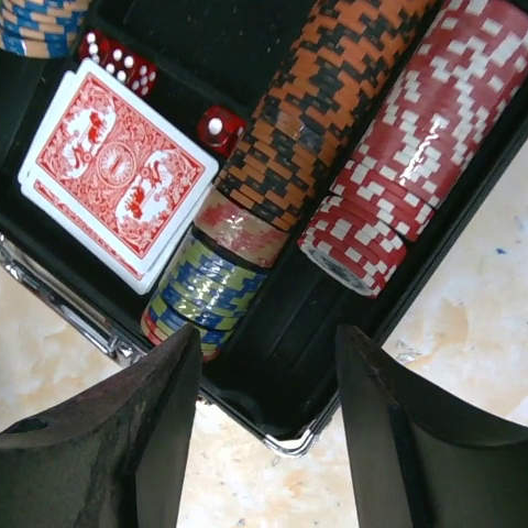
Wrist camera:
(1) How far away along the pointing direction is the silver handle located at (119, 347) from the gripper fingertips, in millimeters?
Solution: ~38 millimeters.
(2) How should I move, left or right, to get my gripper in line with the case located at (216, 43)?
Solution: Left.
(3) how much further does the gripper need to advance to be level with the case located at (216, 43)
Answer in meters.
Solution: ~0.146 meters.
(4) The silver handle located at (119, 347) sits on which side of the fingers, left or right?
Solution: Left.
